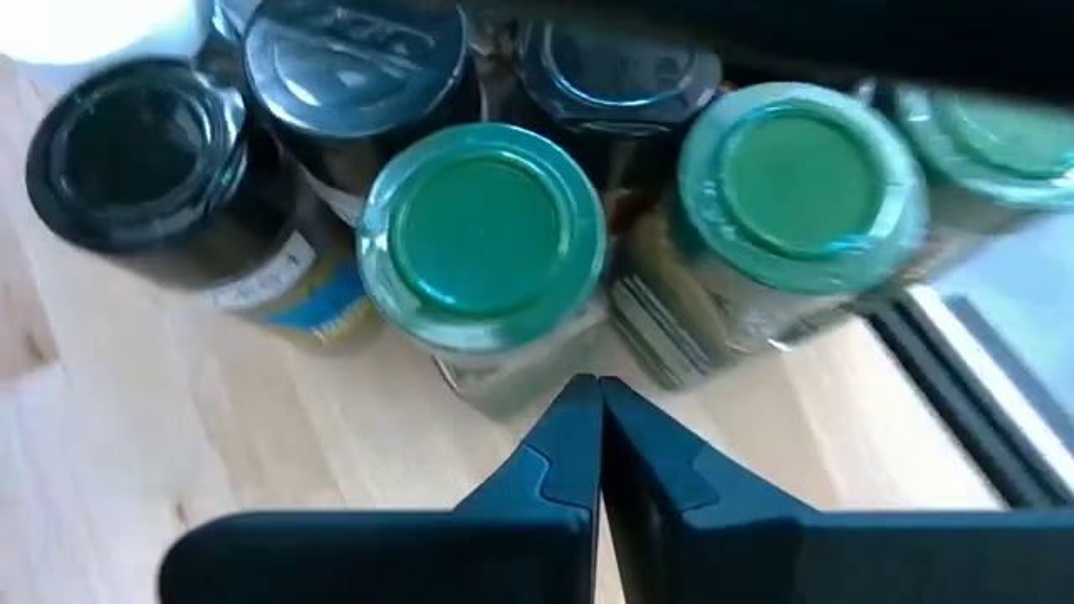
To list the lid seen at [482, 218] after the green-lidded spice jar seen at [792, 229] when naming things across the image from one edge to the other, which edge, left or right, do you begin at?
Right

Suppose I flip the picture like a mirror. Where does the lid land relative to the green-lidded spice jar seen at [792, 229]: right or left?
Right

